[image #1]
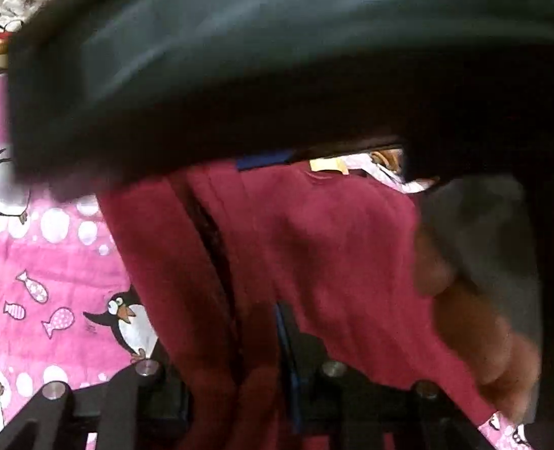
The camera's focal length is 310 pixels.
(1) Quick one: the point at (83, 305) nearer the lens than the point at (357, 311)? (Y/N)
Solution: Y.
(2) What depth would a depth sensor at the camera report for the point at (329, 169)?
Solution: Roughly 26.9 cm.
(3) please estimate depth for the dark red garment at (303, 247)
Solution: Looks like 20.0 cm.
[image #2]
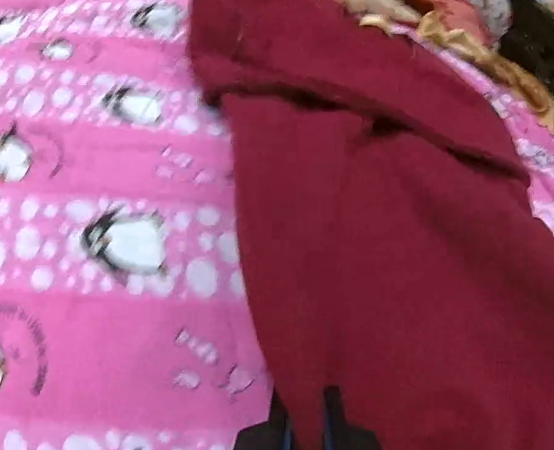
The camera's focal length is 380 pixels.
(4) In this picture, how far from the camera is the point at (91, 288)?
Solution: Depth: 19.0 cm.
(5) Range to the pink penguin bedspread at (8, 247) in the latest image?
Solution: The camera is 18.3 cm from the pink penguin bedspread at (8, 247) in the latest image.
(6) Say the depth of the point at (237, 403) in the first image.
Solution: Roughly 8.8 cm from the viewpoint.
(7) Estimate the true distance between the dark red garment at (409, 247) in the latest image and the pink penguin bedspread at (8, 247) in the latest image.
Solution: 25.9 cm or so.
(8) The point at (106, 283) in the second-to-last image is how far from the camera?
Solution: 16.0 cm.
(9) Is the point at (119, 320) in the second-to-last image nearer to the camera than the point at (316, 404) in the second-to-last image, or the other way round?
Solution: The closer one is the point at (316, 404) in the second-to-last image.
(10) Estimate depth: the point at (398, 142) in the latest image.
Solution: 32.5 cm, roughly.
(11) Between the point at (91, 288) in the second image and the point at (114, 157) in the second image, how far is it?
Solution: Around 10.3 cm.
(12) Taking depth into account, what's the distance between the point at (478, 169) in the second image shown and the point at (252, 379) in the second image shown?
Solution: About 31.4 cm, straight-line.
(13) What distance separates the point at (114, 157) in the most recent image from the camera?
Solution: About 25.0 cm.
